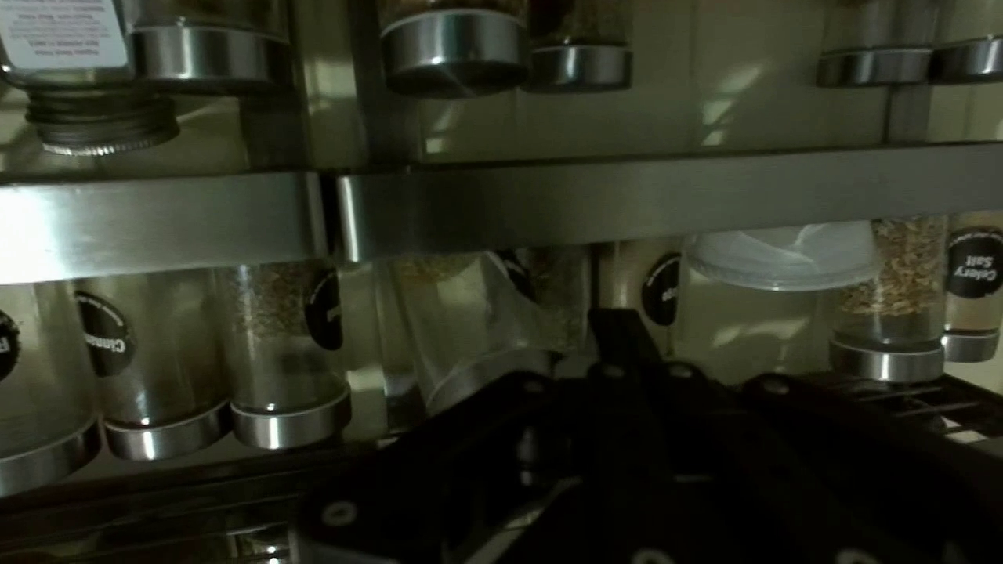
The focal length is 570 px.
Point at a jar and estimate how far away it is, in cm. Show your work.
Location: (291, 404)
Edge pixels: (227, 360), (341, 349)
Span in the image = sqrt((341 - 227)^2 + (360 - 349)^2) = 115 px
True span: about 4.0 cm
Depth = focal length * true span / span in the image = 570 * 4.0 / 115 = 19.8 cm
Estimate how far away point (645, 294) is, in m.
0.232
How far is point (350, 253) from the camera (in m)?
0.166
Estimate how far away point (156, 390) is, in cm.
20.2
